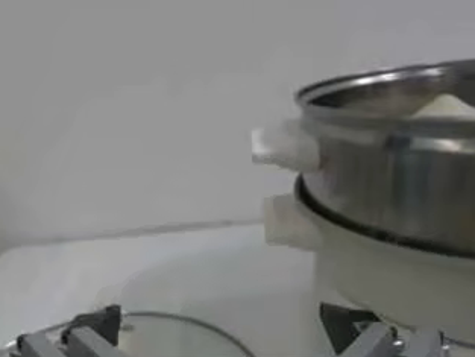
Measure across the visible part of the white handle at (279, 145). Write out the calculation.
Actual size ≈ 4.8 cm
Opposite edges: (252, 145), (317, 145)
Size in the image = 317 − 252 = 65 px
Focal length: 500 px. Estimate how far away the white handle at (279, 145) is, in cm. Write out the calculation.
Distance = focal length × actual size / size in the image = 500 × 4.8 / 65 = 36.9 cm
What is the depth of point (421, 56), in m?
0.654
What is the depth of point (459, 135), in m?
0.243
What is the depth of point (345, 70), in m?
0.664
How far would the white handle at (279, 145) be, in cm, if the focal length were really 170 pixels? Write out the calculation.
Distance = focal length × actual size / size in the image = 170 × 4.8 / 65 = 12.6 cm
